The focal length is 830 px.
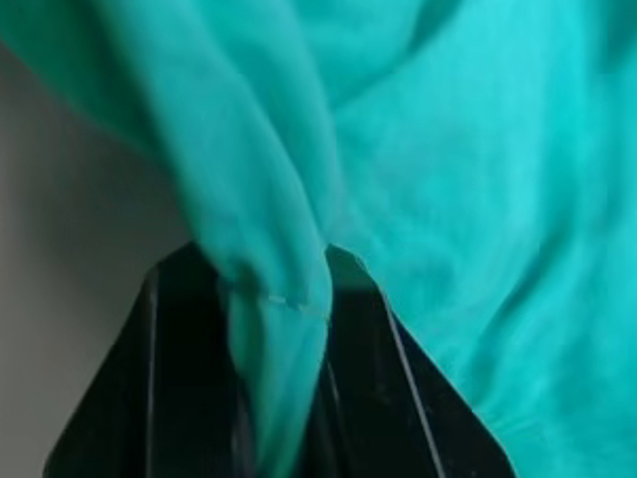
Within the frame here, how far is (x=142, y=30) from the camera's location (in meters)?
0.069

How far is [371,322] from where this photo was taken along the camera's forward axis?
6.9 centimetres

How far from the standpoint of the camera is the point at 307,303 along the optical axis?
0.068m

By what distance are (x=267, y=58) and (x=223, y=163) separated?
15 mm

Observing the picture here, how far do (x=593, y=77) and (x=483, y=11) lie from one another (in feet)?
0.071

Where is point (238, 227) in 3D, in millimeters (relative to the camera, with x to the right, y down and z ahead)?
(-7, -1, 68)

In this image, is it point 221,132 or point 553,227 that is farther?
point 553,227

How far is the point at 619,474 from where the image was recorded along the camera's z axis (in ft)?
0.359

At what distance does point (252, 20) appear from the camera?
0.256ft

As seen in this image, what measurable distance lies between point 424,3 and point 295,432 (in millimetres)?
71

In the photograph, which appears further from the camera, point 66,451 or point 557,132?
point 557,132

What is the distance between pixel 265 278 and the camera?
68 millimetres

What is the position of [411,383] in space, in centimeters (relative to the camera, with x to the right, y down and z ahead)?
(0.7, 1.1, 6.7)

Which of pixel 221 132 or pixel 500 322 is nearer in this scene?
pixel 221 132

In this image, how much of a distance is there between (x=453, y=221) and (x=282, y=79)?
37mm

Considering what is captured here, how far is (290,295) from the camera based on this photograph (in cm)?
6.8

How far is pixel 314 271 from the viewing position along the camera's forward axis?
69 millimetres

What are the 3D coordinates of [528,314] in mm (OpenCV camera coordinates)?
(26, 9, 109)

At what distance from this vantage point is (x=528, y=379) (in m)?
0.109

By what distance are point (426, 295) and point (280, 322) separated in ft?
0.131

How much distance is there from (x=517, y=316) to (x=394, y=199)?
2.1 cm
